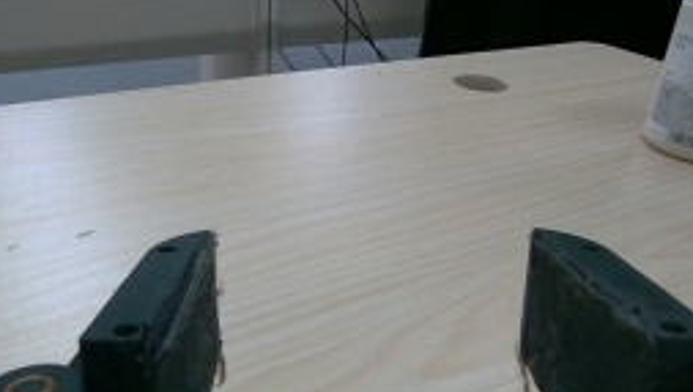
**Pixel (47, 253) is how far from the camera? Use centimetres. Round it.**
About 27 centimetres from the camera.

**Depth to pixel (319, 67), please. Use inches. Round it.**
It's 71 inches away.

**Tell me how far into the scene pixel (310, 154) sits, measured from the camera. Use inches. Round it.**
Approximately 15 inches.

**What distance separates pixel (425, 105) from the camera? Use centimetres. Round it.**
48 centimetres.

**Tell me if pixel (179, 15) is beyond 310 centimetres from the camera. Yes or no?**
No

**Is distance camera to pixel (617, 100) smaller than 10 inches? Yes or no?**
No

